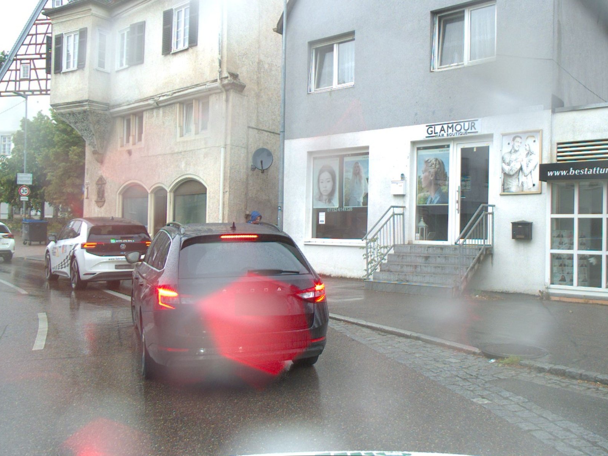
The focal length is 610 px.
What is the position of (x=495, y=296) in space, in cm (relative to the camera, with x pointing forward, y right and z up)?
(1208, 381, -130)

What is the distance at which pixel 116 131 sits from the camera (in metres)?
24.4

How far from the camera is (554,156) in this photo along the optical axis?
12358 mm

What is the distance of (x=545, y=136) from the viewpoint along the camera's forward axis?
40.8 feet

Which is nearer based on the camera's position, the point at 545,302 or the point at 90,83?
the point at 545,302

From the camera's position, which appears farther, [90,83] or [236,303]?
[90,83]

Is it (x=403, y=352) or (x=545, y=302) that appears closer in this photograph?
(x=403, y=352)

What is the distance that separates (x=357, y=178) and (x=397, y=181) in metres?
1.42

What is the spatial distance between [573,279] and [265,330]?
8644 millimetres

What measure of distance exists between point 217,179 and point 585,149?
11.3 m

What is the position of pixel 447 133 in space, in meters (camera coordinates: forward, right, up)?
(13.92, 3.30, 2.06)

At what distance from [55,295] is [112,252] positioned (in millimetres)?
1395

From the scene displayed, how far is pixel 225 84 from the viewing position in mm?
19218

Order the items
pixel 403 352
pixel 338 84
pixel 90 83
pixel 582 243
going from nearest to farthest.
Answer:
pixel 403 352 → pixel 582 243 → pixel 338 84 → pixel 90 83

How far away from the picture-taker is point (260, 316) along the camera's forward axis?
17.5ft

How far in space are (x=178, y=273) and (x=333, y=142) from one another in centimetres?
1143

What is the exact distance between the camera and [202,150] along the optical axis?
799 inches

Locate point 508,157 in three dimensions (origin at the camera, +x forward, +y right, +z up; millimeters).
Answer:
(12919, 4361, 1440)

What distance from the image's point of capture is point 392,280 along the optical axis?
42.9ft

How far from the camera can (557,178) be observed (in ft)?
38.5

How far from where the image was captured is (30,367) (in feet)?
21.7

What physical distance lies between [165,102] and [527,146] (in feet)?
43.9

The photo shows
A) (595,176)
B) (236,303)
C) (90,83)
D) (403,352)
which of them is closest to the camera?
(236,303)
